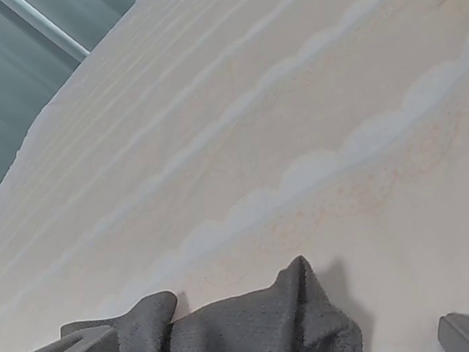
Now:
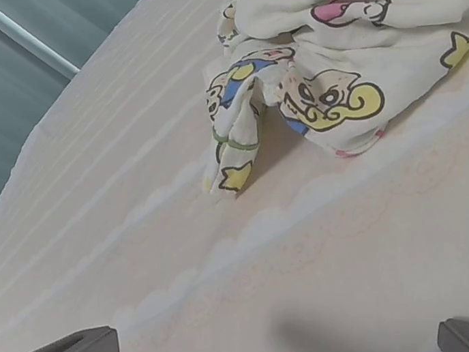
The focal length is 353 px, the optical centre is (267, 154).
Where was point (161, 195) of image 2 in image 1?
[322, 36]
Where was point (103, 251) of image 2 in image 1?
[223, 126]
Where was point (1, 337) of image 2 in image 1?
[23, 299]
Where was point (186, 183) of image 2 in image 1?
[368, 10]
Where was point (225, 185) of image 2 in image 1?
out of view
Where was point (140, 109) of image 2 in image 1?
[225, 10]
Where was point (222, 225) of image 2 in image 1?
[468, 13]
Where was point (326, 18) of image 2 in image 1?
out of view
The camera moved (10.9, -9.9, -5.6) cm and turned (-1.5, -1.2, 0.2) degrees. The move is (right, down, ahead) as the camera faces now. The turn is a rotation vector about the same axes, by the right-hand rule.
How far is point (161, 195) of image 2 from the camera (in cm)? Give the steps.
Same point in image 1: (322, 36)
Lens distortion: small
Without the rotation = (322, 36) rotated by (1.5, 1.2, -0.2) degrees = (330, 25)
Disparity in y = 25 - 195 = -170 px
Pixels from centre = 25 - 154 = -129 px
Depth = (focal length × move down - pixels from centre × move ahead) / disparity = (353 × (-9.9) - (-129) × (-5.6)) / (-170) = (-3494.7 - 722.4) / (-170) = -4217.1 / (-170) = 24.8 cm
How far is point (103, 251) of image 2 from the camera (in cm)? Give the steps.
Same point in image 1: (223, 126)
Lens distortion: too large to triangulate
Depth by eye ≈ 26.2 cm
